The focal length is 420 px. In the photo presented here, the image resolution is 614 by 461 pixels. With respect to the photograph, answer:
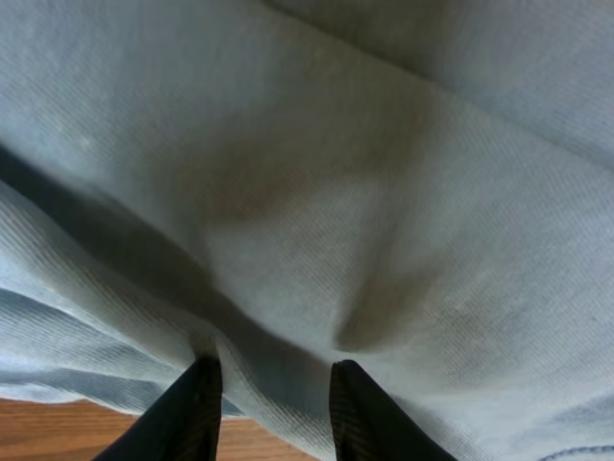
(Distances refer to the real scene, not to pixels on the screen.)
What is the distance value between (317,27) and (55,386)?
0.124 m

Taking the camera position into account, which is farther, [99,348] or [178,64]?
[99,348]

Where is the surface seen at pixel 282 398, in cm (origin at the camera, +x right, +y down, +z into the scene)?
(-0.6, 4.2, 10.4)

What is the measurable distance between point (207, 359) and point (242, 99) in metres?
0.061

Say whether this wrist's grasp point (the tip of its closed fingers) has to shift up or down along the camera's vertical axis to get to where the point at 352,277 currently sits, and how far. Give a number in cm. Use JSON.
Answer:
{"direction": "up", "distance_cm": 2.4}

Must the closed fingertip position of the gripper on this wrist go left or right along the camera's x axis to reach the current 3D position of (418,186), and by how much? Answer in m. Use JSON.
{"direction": "right", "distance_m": 0.029}

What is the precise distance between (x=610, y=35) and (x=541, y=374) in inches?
3.04

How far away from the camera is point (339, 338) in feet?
0.334

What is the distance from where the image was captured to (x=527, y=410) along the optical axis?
11.8 centimetres

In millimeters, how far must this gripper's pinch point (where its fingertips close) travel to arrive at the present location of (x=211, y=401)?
14

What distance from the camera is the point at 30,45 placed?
62 millimetres

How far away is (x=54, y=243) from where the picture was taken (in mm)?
77

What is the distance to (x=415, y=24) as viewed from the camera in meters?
0.069

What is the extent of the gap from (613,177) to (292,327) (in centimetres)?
7.2

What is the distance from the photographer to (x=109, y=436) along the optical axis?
5.92 inches

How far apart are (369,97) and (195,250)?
0.153 feet

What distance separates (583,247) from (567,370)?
0.120ft

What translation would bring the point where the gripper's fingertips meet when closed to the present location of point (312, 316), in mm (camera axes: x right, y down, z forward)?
(9, -14, 3)

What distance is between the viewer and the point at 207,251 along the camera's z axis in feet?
0.289

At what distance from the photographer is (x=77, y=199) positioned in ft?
0.263

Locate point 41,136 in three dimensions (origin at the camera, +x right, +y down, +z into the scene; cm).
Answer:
(-4.8, -1.7, 7.0)

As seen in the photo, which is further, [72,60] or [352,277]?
[352,277]

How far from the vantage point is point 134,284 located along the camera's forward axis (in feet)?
0.296

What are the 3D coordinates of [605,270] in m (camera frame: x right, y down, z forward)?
(0.062, 0.008, 0.091)

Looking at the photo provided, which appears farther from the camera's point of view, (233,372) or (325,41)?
(233,372)
